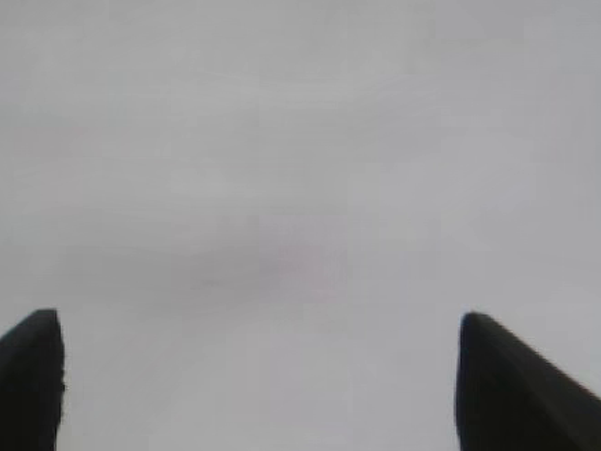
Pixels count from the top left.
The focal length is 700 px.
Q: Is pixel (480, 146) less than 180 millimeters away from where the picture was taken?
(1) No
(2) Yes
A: 1
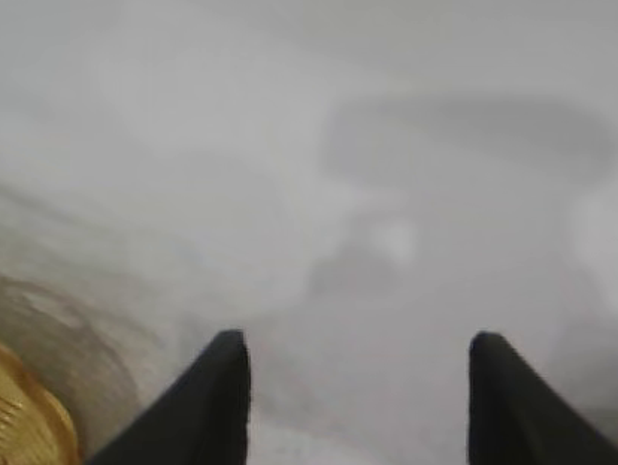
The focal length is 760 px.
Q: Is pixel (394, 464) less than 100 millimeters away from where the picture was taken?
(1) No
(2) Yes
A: 1
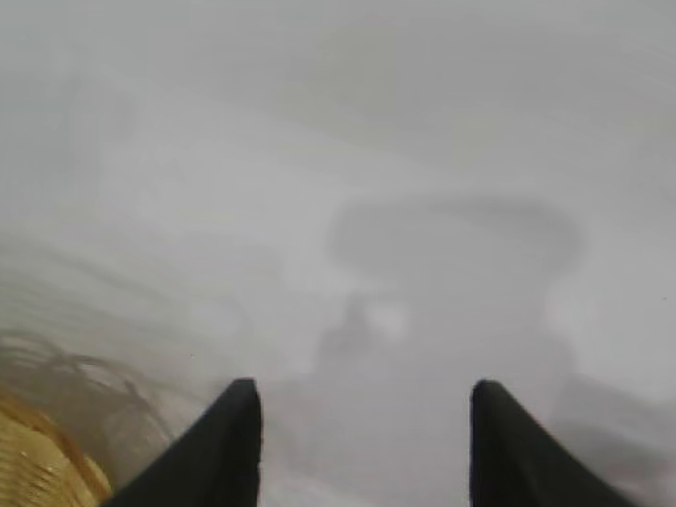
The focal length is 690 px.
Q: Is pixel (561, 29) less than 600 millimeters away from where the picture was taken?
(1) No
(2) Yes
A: 2
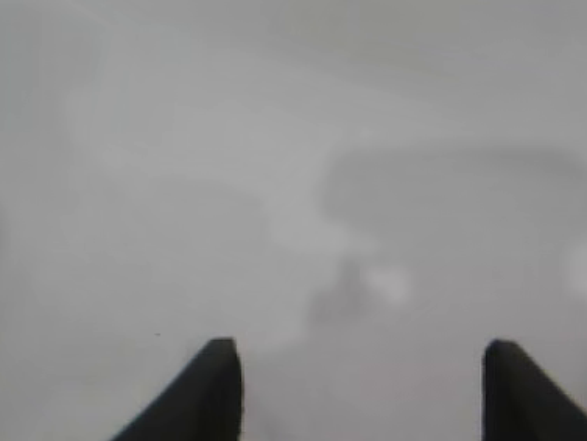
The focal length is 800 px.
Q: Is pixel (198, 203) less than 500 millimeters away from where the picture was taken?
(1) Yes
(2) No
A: 1
